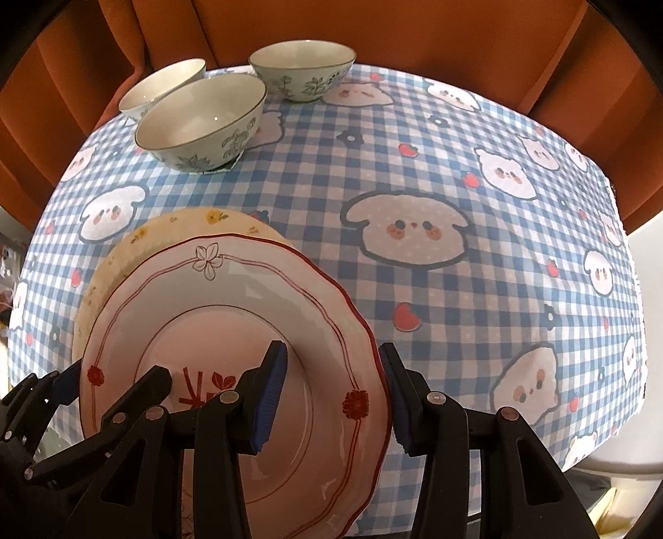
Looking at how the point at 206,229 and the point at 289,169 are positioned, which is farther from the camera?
the point at 289,169

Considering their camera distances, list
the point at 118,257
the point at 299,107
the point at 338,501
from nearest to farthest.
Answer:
the point at 338,501, the point at 118,257, the point at 299,107

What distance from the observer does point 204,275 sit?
12.8 cm

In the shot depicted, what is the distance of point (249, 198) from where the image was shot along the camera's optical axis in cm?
20.7

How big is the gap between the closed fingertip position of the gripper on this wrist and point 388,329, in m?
0.063

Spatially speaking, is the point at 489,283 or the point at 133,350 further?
the point at 489,283

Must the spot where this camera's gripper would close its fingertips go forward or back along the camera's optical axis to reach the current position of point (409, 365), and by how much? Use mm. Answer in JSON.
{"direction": "forward", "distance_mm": 41}

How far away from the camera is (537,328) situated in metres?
0.184

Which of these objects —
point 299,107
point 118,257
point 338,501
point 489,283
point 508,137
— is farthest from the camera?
point 508,137

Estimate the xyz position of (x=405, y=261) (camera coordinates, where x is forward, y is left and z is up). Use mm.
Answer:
(196, -59, 18)

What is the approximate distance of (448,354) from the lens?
174 millimetres

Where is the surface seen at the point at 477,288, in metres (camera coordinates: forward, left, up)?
(0.193, -0.126, -0.003)

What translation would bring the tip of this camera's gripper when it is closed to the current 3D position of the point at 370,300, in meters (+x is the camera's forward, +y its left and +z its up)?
(0.054, -0.028, 0.025)

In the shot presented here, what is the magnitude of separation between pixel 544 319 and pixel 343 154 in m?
0.263

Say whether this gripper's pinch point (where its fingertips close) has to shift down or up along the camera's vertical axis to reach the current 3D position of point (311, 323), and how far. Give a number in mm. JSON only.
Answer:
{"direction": "up", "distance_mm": 20}

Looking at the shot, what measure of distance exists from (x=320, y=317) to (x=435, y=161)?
0.230 metres

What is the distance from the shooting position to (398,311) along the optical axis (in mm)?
182

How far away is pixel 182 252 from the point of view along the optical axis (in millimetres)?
126

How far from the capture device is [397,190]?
219mm

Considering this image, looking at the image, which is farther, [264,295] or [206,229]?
[206,229]

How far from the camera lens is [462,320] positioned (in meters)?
0.183

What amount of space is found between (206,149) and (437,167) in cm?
22.2

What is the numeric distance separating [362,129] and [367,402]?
26.9 cm

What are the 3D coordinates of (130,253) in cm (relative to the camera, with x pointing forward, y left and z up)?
(14.1, 14.3, 2.3)

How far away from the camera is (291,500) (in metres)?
0.081

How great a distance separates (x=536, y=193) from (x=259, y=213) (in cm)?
34.7

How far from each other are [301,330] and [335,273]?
8.0 cm
